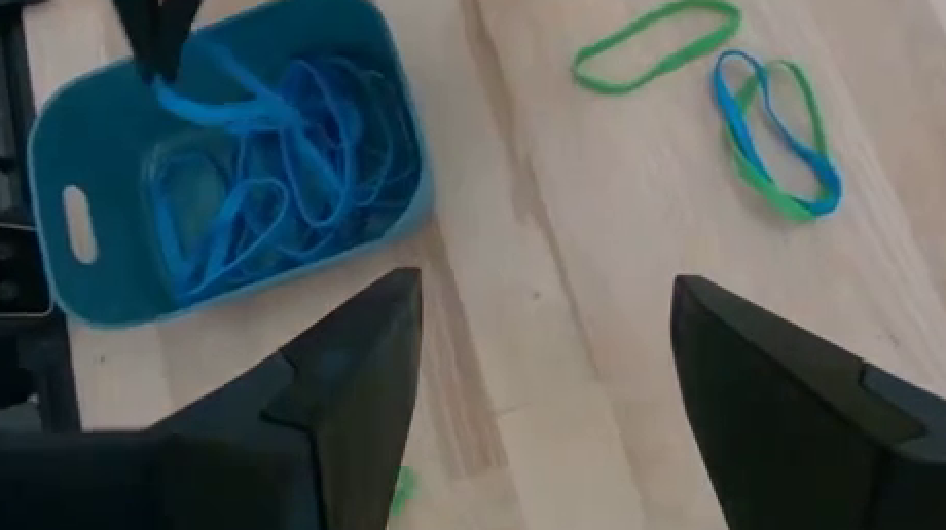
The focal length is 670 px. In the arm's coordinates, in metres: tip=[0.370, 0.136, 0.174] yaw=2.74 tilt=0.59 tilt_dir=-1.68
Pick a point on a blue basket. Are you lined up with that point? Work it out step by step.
Blue basket: pixel (105, 128)
Where the gripper would land: (595, 311)
Gap right in the picture ≈ -0.204 m
Gap up in the picture ≈ 0.078 m
Picture right, in the arm's axes = (cos(yaw), sin(yaw)) = (cos(2.74), sin(2.74)) = (-0.920, 0.391)
Picture up, in the arm's axes = (-sin(yaw), cos(yaw)) = (-0.391, -0.920)
Move = gap right · picture right + gap up · picture up = -0.204 · (-0.920, 0.391) + 0.078 · (-0.391, -0.920) = (0.157, -0.152) m
Goal = tip + move = (0.370, 0.136) + (0.157, -0.152) = (0.527, -0.016) m
Distance to move = √(0.157² + (-0.152)²) = 0.219 m
Lined up (within 0.02 m)? 0.219 ≥ 0.02, so no
